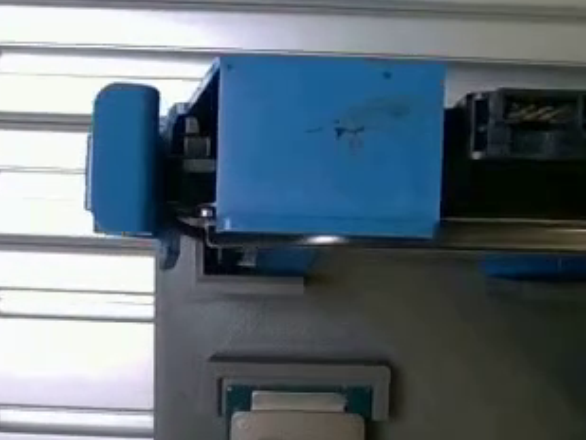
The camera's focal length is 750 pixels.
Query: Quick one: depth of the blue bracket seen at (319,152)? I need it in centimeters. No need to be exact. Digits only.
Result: 8
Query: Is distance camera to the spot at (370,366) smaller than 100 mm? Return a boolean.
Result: false
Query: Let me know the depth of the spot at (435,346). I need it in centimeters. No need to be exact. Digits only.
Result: 23
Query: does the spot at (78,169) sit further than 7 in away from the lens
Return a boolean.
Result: true
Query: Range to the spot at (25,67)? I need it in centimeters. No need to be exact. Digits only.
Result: 25
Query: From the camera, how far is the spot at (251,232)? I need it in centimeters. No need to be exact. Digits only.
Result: 8
